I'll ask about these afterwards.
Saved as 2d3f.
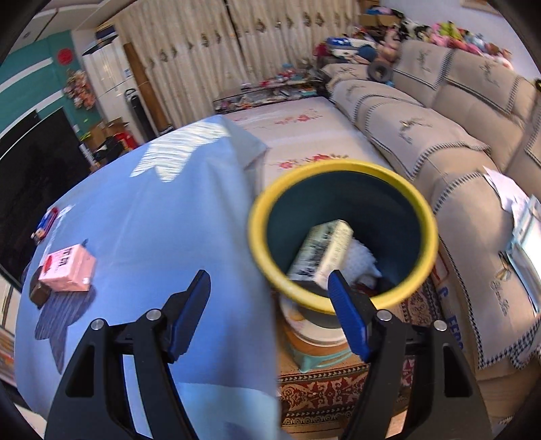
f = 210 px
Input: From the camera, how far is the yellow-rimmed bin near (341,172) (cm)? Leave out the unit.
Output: 30.8
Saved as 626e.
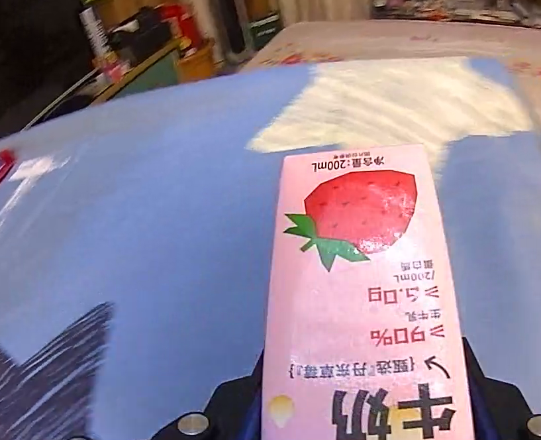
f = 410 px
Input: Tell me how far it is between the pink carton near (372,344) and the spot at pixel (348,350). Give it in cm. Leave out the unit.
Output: 0.6
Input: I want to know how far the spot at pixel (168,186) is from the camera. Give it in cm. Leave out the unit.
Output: 30.2
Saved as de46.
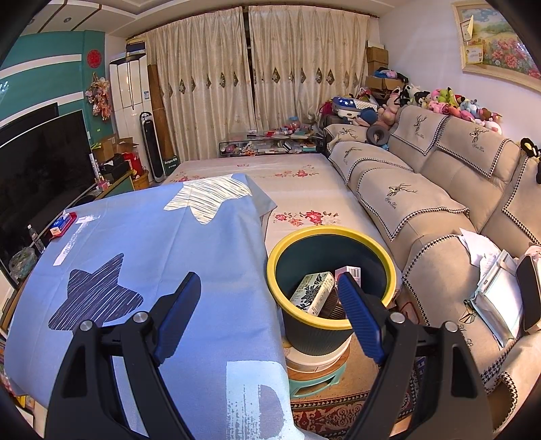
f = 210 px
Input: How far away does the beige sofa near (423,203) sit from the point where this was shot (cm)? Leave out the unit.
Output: 84.2
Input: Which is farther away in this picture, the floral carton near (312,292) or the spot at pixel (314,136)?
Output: spot at pixel (314,136)
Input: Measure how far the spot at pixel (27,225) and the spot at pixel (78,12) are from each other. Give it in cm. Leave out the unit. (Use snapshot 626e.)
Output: 192.2
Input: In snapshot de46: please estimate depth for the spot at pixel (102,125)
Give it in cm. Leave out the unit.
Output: 174.3
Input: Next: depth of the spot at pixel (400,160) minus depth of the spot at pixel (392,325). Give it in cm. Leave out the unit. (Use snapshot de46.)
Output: 142.5
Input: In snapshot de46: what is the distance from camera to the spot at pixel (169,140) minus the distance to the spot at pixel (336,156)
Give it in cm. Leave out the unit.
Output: 77.4
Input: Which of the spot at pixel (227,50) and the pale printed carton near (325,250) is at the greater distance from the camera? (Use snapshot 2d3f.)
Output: spot at pixel (227,50)
